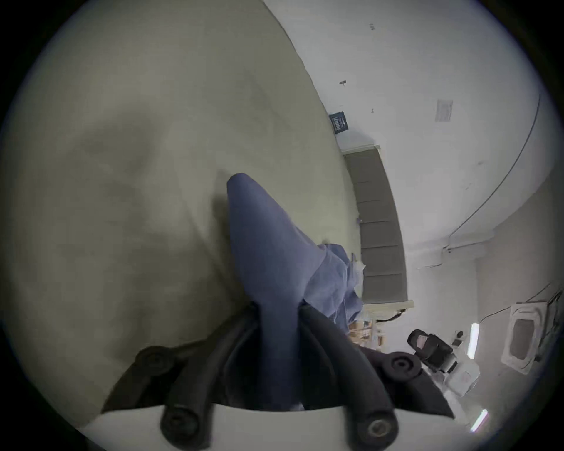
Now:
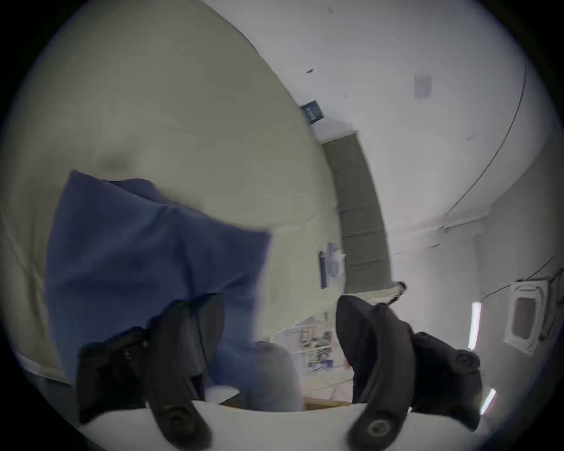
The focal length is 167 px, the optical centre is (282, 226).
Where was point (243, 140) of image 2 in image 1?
[302, 137]
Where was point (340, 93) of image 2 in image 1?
[366, 107]
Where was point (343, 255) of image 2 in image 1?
[363, 266]
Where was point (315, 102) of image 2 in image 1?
[342, 113]
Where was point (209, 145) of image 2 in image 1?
[283, 133]
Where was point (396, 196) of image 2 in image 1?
[407, 213]
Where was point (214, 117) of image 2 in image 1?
[283, 106]
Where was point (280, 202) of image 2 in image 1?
[325, 205]
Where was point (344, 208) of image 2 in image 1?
[363, 220]
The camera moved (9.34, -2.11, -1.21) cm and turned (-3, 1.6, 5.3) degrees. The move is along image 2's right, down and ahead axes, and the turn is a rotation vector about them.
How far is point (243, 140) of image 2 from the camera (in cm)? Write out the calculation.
Same point in image 1: (302, 137)
Lens distortion: too large to triangulate
Depth ≈ 30.4 cm
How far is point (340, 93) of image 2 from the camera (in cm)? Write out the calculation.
Same point in image 1: (366, 107)
Lens distortion: too large to triangulate
Depth ≈ 85.4 cm
